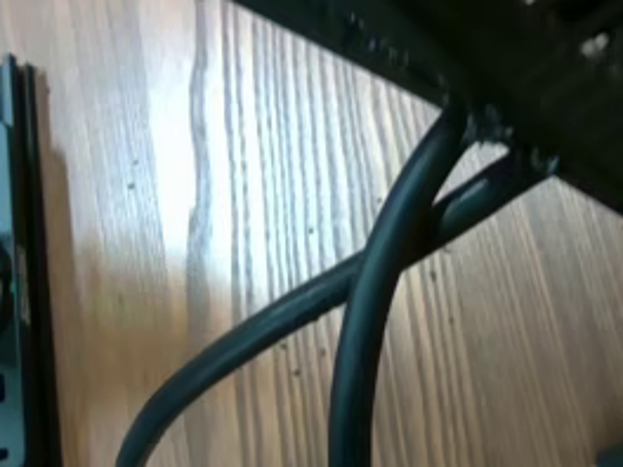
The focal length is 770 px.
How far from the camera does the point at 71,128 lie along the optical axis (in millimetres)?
461

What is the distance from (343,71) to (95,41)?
172mm

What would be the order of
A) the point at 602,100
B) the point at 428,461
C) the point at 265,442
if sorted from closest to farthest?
the point at 602,100 < the point at 428,461 < the point at 265,442

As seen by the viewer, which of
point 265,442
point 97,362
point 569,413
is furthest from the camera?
point 97,362

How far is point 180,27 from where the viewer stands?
436mm

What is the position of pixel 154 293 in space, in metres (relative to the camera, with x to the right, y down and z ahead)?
(-0.081, 0.032, 0.403)

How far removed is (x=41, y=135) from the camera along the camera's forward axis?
0.473 metres

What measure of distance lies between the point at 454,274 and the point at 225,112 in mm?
156

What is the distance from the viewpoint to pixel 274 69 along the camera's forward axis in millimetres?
398

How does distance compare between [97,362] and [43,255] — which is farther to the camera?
[43,255]

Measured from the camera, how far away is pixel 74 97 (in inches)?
18.33

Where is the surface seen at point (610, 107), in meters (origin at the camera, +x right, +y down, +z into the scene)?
(0.035, -0.015, 0.090)

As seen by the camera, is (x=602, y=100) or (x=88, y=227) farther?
(x=88, y=227)

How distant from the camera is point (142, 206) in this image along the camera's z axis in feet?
1.379

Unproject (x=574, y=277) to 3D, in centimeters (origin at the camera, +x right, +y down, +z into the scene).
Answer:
(10.5, 1.8, 30.1)

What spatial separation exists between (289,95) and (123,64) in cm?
11.8

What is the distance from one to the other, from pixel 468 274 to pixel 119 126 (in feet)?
0.740

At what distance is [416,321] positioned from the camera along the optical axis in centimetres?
32.9

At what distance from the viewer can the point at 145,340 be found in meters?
0.399

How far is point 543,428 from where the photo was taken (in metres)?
0.292

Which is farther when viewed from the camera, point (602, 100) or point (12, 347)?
point (12, 347)

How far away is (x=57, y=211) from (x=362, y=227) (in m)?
0.197

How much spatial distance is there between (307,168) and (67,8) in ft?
0.702
